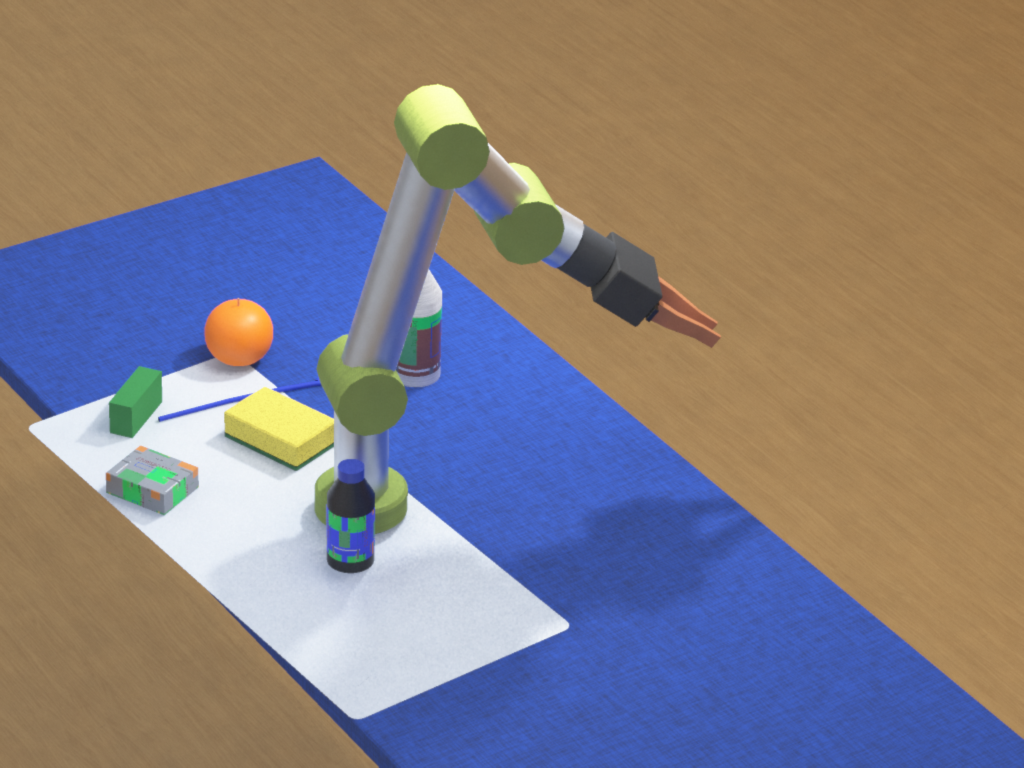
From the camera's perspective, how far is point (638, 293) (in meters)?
4.07

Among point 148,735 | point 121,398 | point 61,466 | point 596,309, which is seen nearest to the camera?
point 121,398

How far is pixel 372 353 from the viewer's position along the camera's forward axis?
13.095ft

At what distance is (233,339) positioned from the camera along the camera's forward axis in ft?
14.23

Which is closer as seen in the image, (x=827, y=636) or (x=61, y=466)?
(x=827, y=636)

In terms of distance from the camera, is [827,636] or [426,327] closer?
[827,636]

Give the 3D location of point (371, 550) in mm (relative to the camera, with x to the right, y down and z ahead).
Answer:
(-158, 187, 4036)

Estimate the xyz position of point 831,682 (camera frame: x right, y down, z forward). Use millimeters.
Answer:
(347, 324, 3896)

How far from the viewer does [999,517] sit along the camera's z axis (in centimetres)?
565.0

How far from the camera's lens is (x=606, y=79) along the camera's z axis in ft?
22.41

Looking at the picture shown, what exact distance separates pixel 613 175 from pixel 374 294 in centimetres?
259.4

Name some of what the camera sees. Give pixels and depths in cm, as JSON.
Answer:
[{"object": "bottle", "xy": [350, 519], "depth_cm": 399.5}, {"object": "sponge", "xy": [279, 428], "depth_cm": 421.1}]

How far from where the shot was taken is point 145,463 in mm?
4154

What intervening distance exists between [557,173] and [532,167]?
0.05m

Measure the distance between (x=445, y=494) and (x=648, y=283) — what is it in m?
0.35

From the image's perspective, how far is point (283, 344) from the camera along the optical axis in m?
4.43

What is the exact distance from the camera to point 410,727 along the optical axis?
3.81 meters

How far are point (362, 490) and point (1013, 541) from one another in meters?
1.87
